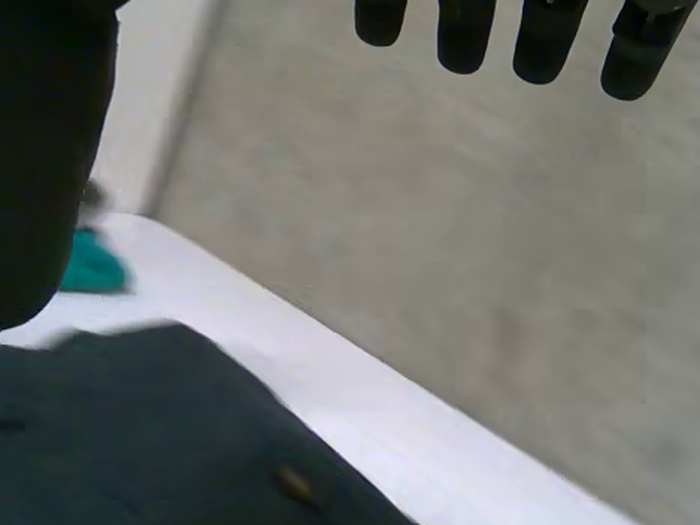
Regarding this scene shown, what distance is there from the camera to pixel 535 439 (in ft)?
1.947

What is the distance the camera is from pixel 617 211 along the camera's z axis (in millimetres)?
563

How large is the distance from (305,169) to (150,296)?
0.281m

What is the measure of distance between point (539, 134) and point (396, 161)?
169mm

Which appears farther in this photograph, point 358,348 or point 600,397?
point 358,348

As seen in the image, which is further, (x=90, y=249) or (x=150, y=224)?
(x=150, y=224)

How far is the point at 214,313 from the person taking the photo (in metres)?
0.621

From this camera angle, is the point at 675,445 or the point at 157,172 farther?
the point at 157,172

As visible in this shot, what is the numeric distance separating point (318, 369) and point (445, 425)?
13.8cm

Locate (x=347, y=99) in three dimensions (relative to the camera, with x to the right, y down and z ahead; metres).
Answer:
(-0.004, -0.205, 0.746)

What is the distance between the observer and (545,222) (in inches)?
23.66

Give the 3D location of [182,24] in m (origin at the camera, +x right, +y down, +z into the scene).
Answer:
(-0.243, -0.346, 0.863)

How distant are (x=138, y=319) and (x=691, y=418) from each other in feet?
1.651

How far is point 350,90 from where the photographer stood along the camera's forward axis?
74.4cm

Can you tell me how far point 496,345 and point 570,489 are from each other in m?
0.158

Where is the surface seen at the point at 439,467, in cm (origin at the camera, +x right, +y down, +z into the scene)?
(7.4, 16.9, 47.9)

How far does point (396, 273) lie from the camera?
694mm

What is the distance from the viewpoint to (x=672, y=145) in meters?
0.540

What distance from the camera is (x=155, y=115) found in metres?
0.884

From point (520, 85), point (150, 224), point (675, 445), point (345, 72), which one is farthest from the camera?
point (150, 224)

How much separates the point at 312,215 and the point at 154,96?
31.9 cm

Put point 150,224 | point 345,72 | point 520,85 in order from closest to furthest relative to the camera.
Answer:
point 520,85, point 345,72, point 150,224

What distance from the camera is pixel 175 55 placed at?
87.3cm
